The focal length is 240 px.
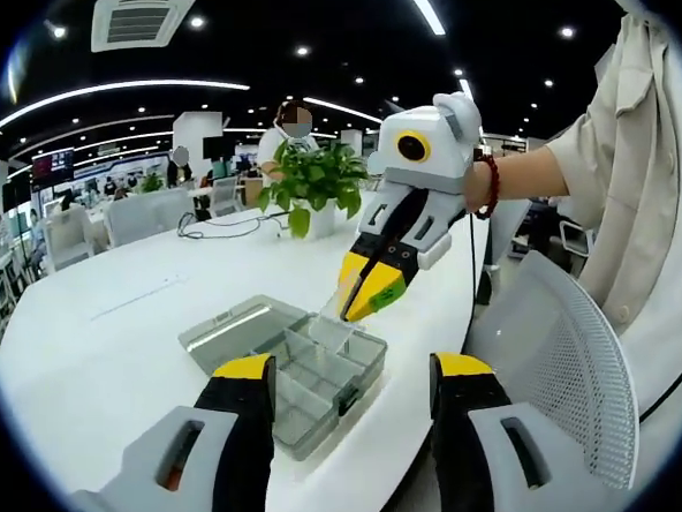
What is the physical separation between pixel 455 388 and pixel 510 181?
24.4 centimetres

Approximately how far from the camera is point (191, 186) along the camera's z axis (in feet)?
11.39

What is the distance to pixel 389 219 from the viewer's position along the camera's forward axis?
0.649 feet

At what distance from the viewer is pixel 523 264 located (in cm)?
27.3

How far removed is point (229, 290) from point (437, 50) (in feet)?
14.04

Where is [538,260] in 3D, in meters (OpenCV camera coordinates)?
(0.255, 0.007, 0.238)

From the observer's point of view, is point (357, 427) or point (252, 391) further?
point (357, 427)

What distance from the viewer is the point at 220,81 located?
323.7cm

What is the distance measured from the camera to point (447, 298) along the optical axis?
0.43 metres

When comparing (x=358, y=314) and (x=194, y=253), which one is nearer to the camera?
(x=358, y=314)

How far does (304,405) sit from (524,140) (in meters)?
7.03

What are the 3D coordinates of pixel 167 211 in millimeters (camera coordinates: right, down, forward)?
(-869, -213, 974)

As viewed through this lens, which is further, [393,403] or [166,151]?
[166,151]

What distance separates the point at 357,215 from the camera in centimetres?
112.1

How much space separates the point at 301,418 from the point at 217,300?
304 millimetres

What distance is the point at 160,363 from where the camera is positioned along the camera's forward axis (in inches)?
9.86

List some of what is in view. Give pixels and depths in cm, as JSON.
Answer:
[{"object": "box", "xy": [225, 333], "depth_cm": 29.7}, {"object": "divider", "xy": [331, 326], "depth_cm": 16.7}]

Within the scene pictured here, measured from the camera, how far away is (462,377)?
0.259 ft
